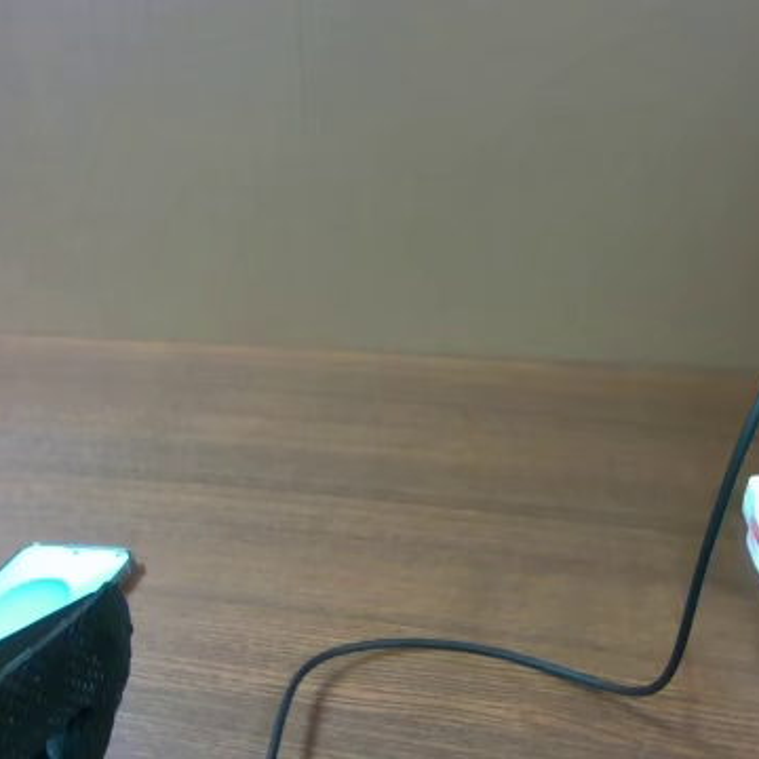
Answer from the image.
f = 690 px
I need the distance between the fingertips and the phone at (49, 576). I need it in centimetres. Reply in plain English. Straight-line range from the fingertips to the phone at (49, 576): 35.6 centimeters.
